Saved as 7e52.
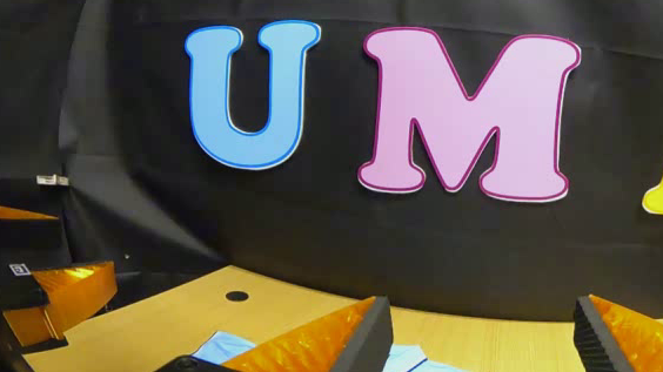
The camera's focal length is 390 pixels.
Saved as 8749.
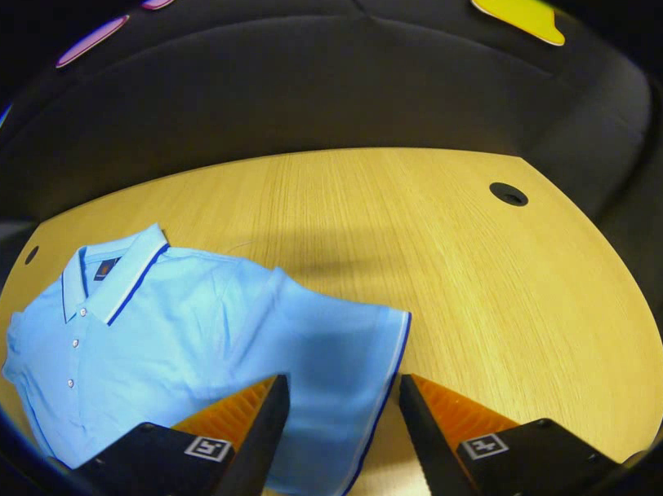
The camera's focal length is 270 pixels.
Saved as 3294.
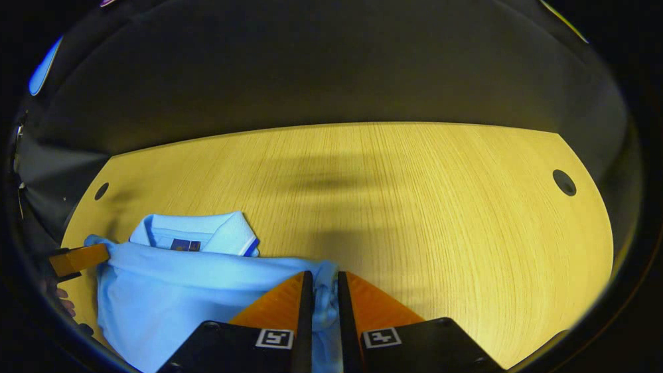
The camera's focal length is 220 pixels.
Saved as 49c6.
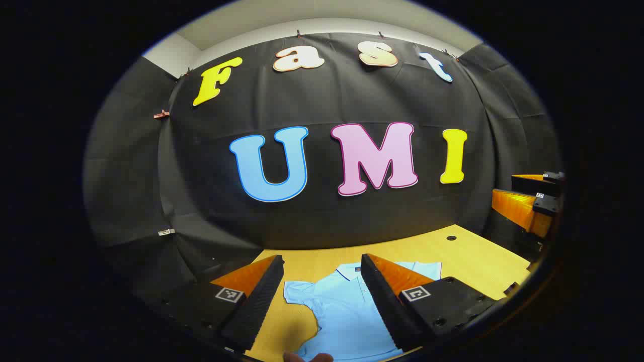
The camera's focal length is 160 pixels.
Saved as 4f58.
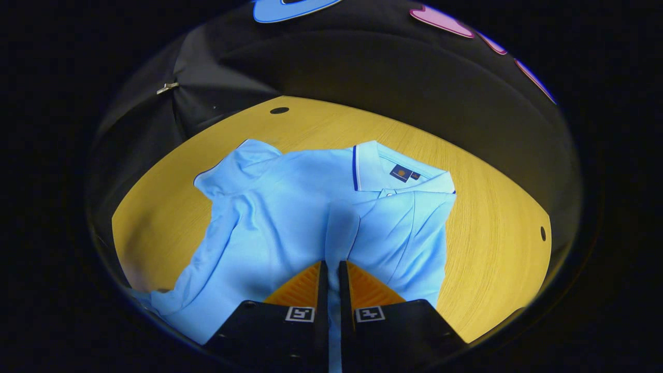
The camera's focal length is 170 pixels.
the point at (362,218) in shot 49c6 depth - 683mm
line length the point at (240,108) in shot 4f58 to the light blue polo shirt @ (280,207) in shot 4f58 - 565mm
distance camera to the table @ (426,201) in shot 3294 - 176mm
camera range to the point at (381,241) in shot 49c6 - 711mm
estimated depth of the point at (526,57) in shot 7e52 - 487mm
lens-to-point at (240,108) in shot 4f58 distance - 489mm
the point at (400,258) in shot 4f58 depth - 138mm
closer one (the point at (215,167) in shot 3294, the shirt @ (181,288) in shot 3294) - the shirt @ (181,288) in shot 3294
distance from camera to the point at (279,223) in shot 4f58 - 167mm
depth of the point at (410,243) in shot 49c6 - 639mm
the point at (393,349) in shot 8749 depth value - 143mm
